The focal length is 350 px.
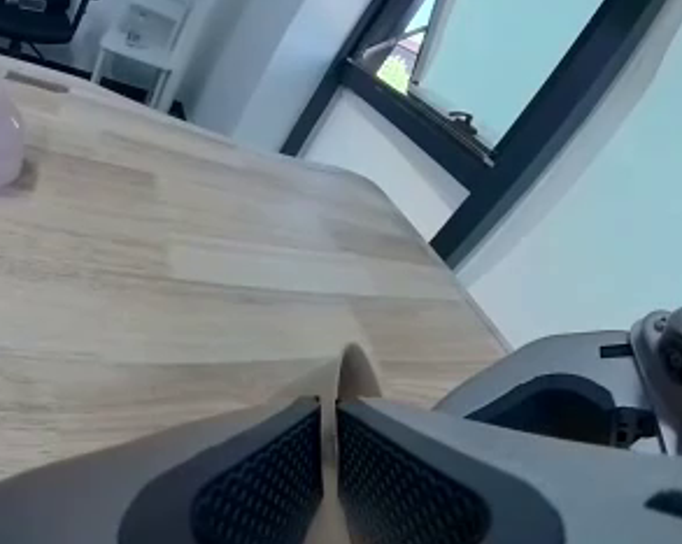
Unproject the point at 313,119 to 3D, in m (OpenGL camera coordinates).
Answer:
(-0.122, 0.671, -1.447)

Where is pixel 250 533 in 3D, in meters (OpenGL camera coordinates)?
(-0.021, -0.063, -0.073)

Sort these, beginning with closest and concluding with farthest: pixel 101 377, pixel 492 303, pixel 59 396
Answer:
pixel 59 396 → pixel 101 377 → pixel 492 303

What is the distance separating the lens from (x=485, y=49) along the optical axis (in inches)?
42.83

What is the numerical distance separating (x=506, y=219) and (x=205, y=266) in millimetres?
825

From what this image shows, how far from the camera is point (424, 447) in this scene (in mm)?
78

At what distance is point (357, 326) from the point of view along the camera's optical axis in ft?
1.177

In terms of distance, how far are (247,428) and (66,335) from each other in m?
0.169

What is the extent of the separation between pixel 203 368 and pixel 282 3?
151.8 centimetres

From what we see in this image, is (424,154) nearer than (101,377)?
No

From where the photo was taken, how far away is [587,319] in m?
0.739

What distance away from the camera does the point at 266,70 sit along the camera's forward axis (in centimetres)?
122.2

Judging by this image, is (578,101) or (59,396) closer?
(59,396)

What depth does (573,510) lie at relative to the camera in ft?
0.159

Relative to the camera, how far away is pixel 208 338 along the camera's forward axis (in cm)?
24.6

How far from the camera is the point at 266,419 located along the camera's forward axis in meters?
0.095

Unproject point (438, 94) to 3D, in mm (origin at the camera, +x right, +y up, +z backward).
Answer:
(428, 758, -1362)

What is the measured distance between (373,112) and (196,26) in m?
1.116

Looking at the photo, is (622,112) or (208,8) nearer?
(622,112)

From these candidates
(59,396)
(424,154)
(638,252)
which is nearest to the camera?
(59,396)

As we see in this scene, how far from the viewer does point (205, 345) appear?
241mm

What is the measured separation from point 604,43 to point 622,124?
0.654 feet

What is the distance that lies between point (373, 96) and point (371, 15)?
1.264ft
